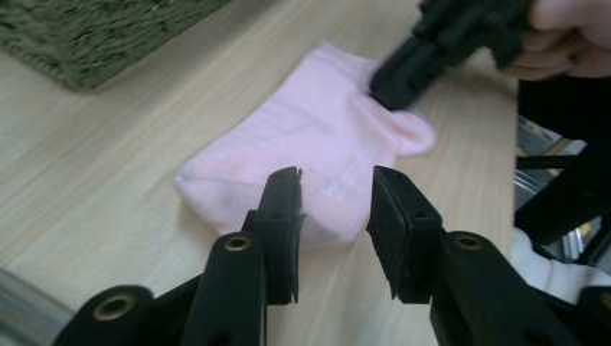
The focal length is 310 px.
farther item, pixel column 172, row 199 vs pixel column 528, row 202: pixel column 528, row 202
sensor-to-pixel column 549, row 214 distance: 39.1 centimetres
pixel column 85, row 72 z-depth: 13.9 centimetres
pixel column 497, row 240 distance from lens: 17.4 centimetres
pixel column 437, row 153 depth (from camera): 19.7 centimetres
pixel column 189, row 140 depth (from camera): 14.9 centimetres
